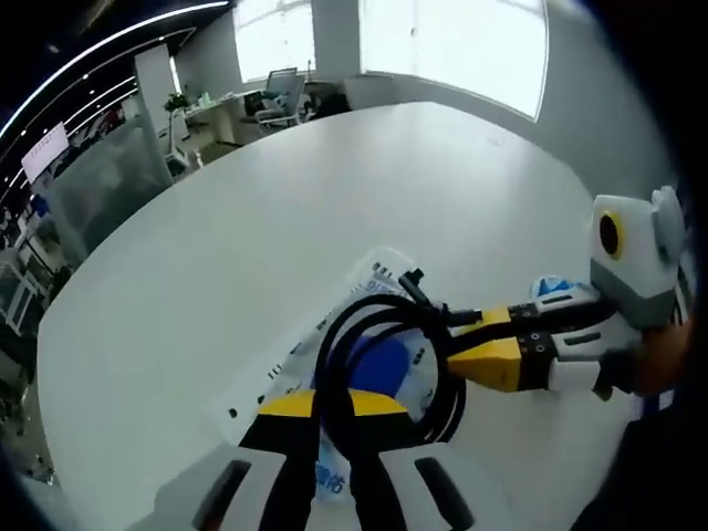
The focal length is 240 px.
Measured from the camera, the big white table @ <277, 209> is 371 millimetres away.
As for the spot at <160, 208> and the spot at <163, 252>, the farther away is the spot at <160, 208>.
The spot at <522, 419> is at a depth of 164 millimetres.
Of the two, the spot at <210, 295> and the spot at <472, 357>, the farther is the spot at <210, 295>.
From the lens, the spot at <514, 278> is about 265 millimetres away.
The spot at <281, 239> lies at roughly 328 millimetres from the camera.
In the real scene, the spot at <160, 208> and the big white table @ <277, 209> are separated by 379 millimetres, point to point.
